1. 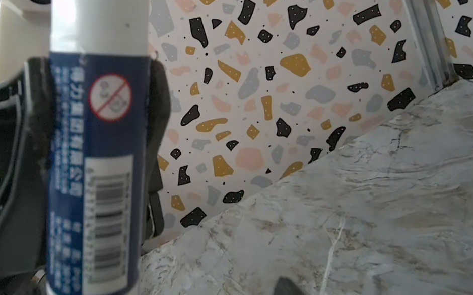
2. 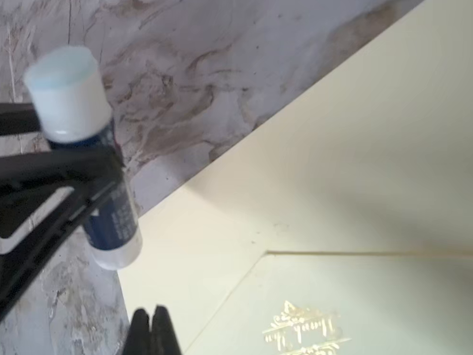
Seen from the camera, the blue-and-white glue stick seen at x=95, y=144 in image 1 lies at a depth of 7.1 centimetres.
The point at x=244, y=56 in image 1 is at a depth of 69.0 centimetres.
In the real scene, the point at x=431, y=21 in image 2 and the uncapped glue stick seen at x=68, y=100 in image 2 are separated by 13.0 centimetres, point to point.
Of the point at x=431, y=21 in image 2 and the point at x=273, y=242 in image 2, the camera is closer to the point at x=431, y=21 in image 2.
